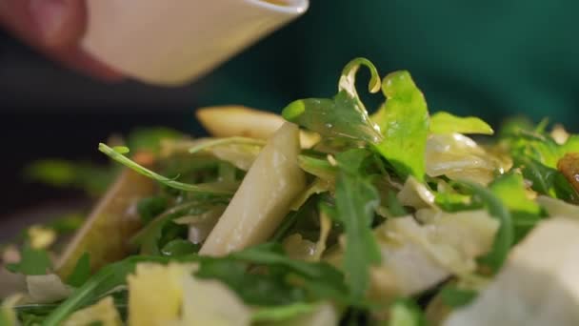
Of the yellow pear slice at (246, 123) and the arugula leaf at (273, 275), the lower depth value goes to the arugula leaf.
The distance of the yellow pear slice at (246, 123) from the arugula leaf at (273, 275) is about 0.141 m.
